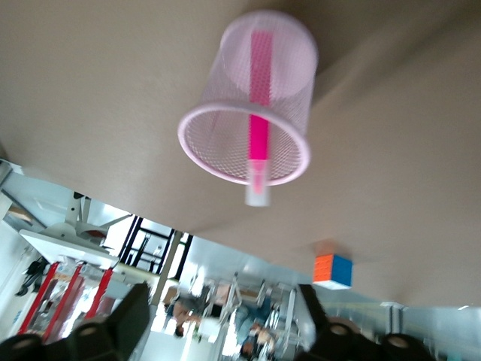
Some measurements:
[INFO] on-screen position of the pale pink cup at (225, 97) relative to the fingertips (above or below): above
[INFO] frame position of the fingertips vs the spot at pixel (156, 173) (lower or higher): lower
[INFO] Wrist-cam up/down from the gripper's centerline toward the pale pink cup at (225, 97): up
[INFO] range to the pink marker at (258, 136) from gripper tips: 12.1 centimeters
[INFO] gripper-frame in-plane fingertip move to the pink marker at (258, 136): 2.2 centimeters to the right / 9.3 centimeters up
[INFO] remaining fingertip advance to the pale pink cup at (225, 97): 2.9 centimeters
